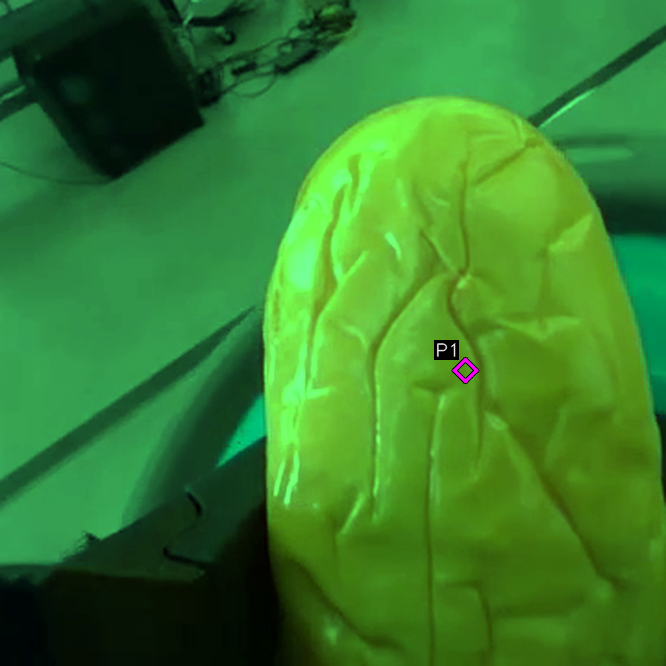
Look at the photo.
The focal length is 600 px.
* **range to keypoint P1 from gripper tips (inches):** 1.7
